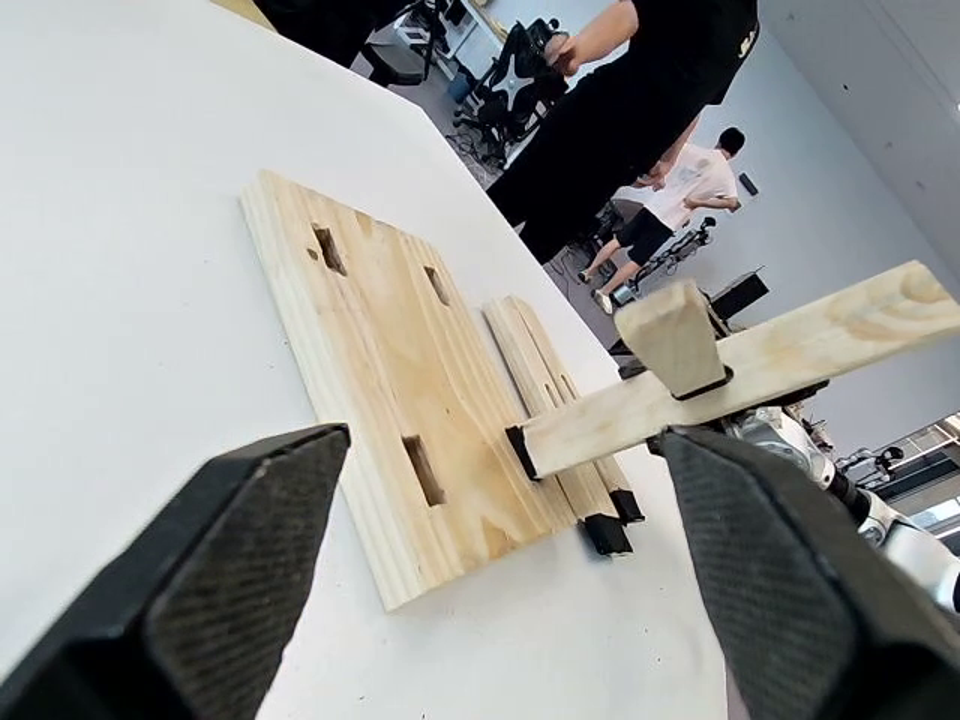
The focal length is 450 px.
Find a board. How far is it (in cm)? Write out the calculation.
Location: (395, 360)
Opposite edges: (306, 188), (482, 565)
Span in the image = √((482 - 306)² + (565 - 188)²) = 416 px
Physical span ≈ 23.5 cm
Distance = focal length × physical span / span in the image = 450 × 23.5 / 416 = 25.4 cm
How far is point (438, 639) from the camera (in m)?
0.20
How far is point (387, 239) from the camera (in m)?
0.31
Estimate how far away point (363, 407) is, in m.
0.21
